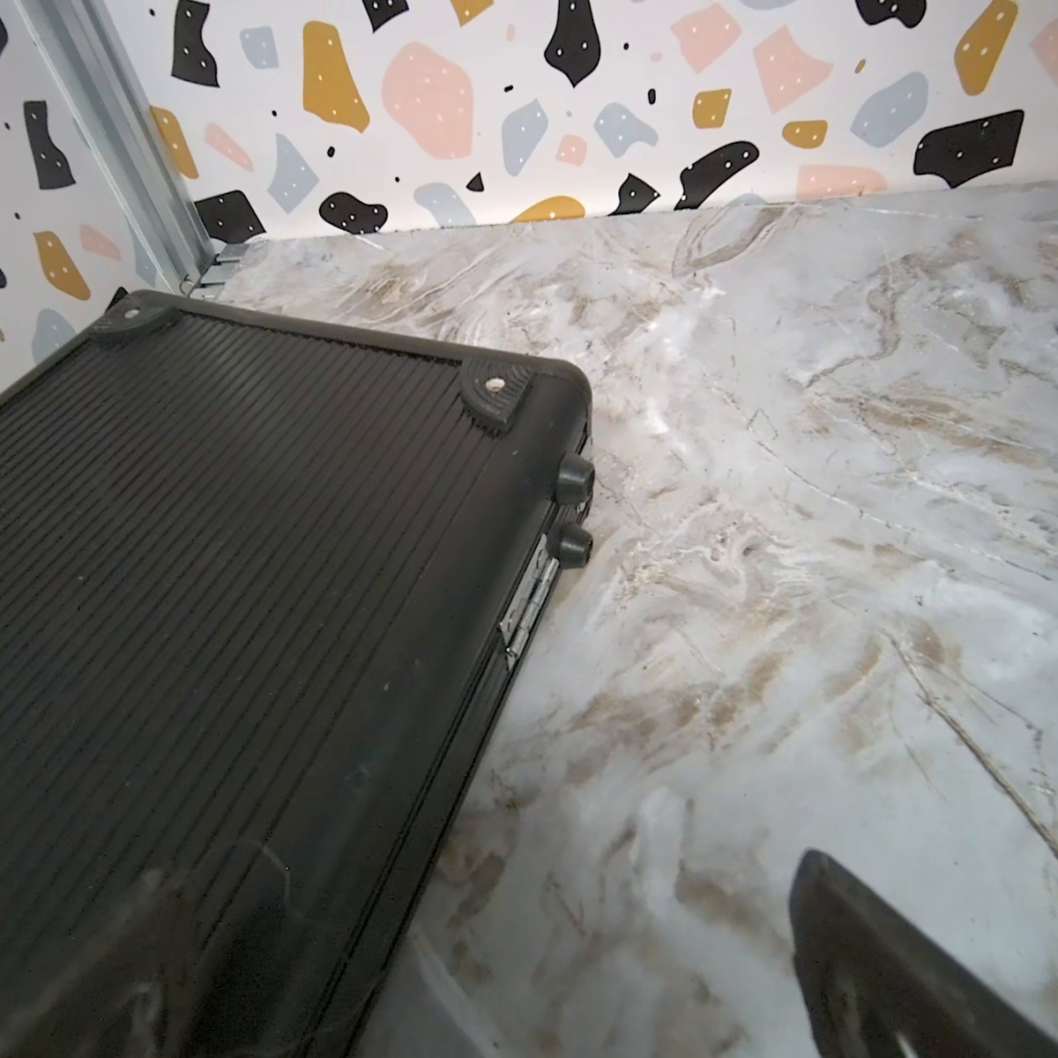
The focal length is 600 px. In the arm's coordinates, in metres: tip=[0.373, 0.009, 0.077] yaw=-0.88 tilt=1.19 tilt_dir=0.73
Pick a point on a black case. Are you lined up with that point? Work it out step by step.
Black case: at (69, 747)
Where the gripper would land if it went straight down: (520, 964)
Offset right in the image: about -0.092 m
Offset up in the image: about 0.030 m
Image right, in the arm's axes = (cos(yaw), sin(yaw)) = (cos(-0.88), sin(-0.88)) = (0.637, -0.771)
Image up, in the arm's axes = (-sin(yaw), cos(yaw)) = (0.771, 0.637)
Move = offset right * image right + offset up * image up = -0.092 * (0.637, -0.771) + 0.030 * (0.771, 0.637) = (-0.035, 0.090) m
Target = tip + move = (0.373, 0.009) + (-0.035, 0.090) = (0.338, 0.099) m
Distance to move = sqrt((-0.035)^2 + 0.090^2) = 0.097 m
Lined up (within 0.02 m)? 0.097 >= 0.02, so no
